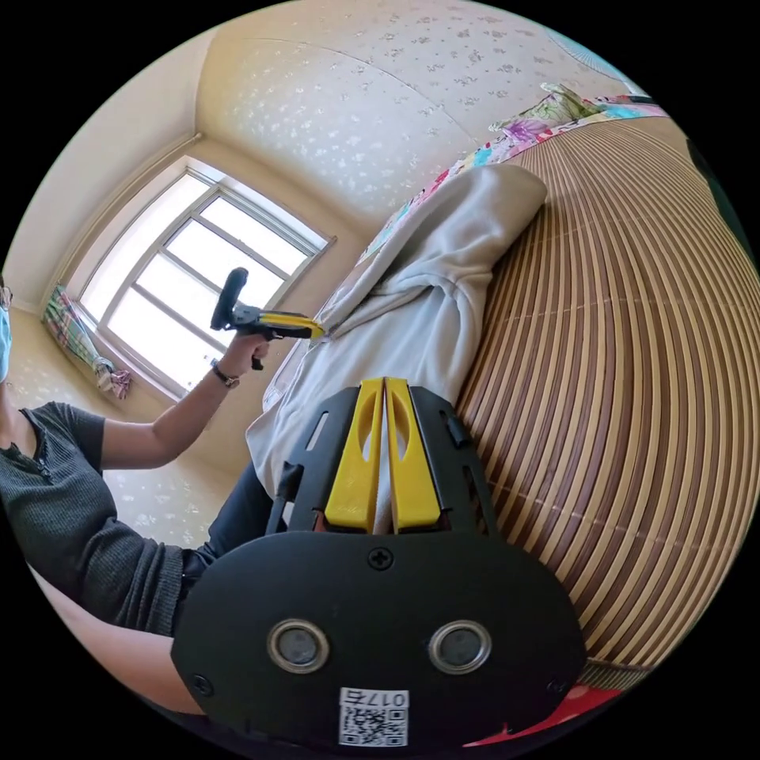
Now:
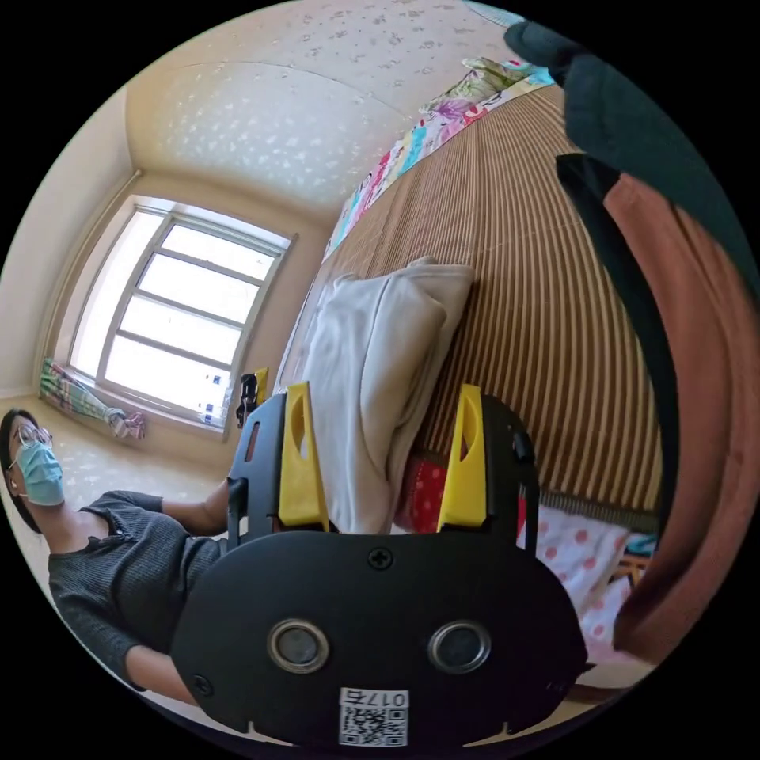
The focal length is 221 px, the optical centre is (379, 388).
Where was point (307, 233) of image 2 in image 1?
[345, 239]
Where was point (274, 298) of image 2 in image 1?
[295, 294]
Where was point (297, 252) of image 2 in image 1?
[330, 255]
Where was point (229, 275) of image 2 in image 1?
[258, 261]
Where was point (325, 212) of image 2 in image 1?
[369, 222]
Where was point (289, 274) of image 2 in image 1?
[317, 274]
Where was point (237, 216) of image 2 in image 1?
[280, 204]
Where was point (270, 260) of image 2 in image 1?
[302, 257]
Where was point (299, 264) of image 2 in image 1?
[329, 267]
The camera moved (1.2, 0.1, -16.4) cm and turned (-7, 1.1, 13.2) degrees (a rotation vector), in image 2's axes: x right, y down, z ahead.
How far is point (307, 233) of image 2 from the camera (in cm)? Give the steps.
In image 1: (345, 239)
Lens distortion: too large to triangulate
Depth by eye ≈ 187.7 cm
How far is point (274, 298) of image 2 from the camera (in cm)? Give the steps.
In image 1: (295, 294)
Lens distortion: too large to triangulate
Depth by eye ≈ 179.9 cm
